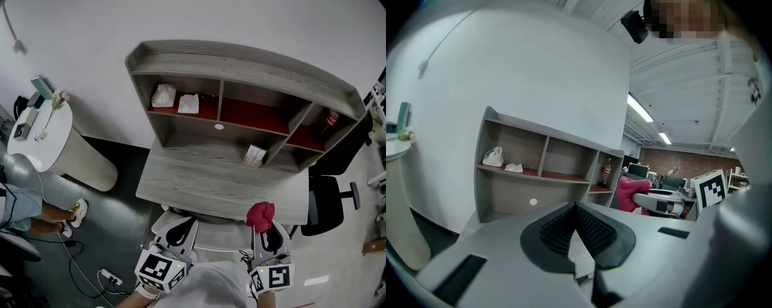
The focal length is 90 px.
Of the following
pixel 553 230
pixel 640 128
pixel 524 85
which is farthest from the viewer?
pixel 640 128

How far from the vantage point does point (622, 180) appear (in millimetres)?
206

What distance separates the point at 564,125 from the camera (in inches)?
23.40

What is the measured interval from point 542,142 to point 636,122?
12.807 ft

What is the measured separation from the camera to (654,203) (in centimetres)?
13.8

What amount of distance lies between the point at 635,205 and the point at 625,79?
1217 millimetres

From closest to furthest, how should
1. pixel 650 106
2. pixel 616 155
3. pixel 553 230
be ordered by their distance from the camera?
1. pixel 553 230
2. pixel 616 155
3. pixel 650 106

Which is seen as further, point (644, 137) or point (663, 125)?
point (644, 137)

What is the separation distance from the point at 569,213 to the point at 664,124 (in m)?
4.257

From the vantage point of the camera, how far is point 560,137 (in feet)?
1.503

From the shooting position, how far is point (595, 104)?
0.686 m

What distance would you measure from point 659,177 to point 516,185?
3107 millimetres

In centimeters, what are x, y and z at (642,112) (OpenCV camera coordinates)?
(149.8, -98.3, 191.1)

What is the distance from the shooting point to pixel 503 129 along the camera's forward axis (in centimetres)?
43.1

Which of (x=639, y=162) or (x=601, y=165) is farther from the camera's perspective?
(x=639, y=162)

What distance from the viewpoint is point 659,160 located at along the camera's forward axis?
4.560 m

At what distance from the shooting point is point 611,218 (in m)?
0.068

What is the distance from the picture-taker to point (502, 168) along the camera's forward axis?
0.372 metres

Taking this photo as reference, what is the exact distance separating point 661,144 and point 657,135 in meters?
1.399

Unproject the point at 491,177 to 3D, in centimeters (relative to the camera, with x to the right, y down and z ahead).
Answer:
(-49.8, 13.0, 42.1)

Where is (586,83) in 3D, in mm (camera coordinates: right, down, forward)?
(56, -544, 630)

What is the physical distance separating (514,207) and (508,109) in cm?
60.8

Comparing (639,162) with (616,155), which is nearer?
(616,155)
